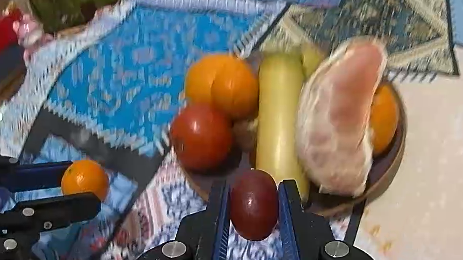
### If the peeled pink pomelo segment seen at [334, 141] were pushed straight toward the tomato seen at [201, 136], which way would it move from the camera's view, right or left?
left

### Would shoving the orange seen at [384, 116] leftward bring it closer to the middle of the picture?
yes

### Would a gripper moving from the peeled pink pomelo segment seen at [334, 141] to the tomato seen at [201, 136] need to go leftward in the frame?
yes

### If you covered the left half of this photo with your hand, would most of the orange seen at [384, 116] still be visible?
yes

